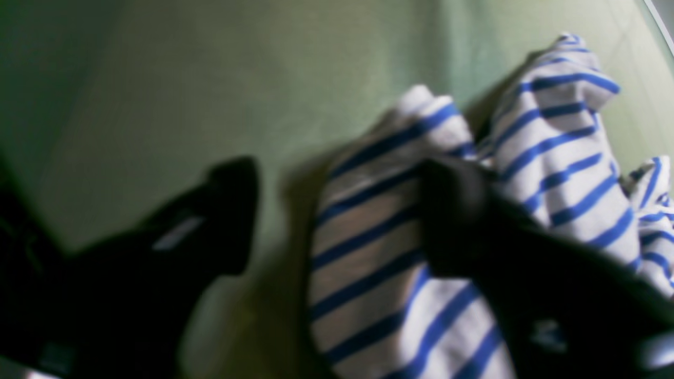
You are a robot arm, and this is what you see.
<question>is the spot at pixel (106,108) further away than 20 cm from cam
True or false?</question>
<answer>False</answer>
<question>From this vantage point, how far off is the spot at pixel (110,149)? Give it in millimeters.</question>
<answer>113 mm</answer>
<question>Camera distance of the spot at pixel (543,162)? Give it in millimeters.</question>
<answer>133 mm</answer>
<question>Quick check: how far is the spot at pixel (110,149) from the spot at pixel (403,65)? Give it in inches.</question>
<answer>6.3 in</answer>
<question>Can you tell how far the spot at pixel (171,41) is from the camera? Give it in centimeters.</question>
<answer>13.0 cm</answer>
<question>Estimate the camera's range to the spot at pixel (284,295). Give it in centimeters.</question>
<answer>12.6 cm</answer>
